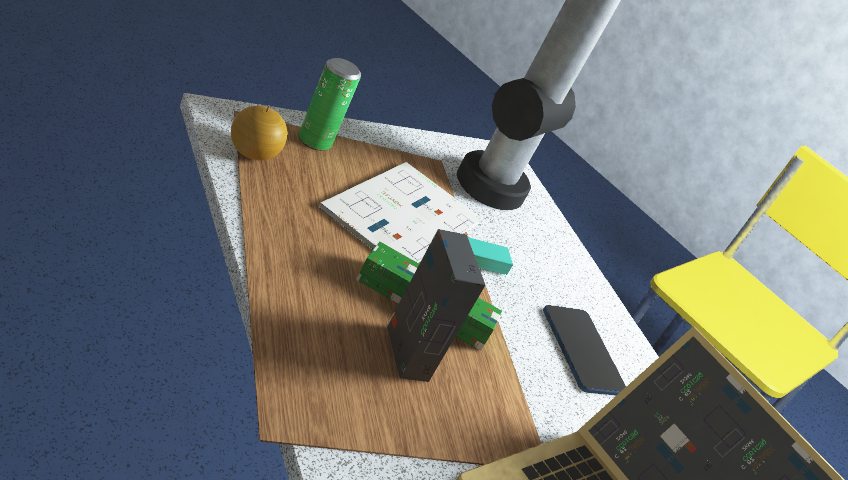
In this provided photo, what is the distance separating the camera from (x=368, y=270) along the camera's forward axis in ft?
3.969

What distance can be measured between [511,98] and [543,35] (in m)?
2.724

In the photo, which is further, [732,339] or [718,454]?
[732,339]

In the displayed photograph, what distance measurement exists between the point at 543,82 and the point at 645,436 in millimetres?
551

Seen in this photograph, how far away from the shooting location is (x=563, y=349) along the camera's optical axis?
50.44 inches

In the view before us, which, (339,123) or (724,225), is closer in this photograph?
(339,123)

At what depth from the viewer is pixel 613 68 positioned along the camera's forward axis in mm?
3841

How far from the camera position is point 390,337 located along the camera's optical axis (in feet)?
3.802

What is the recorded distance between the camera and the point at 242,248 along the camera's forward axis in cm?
118.5

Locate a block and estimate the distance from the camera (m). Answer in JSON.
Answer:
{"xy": [491, 256], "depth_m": 1.350}

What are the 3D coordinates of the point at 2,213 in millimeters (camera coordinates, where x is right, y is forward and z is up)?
(-1061, 2403, 67)

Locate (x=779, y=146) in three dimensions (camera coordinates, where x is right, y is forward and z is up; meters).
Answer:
(1.278, 3.434, 0.336)

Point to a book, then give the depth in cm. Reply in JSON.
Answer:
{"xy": [399, 211], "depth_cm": 136.9}

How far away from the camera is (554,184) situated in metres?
3.728

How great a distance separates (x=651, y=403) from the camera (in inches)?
44.27

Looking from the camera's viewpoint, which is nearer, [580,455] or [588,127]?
[580,455]

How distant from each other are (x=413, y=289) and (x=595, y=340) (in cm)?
33.1

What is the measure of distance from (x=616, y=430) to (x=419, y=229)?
403mm

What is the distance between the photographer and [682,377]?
1.118 meters
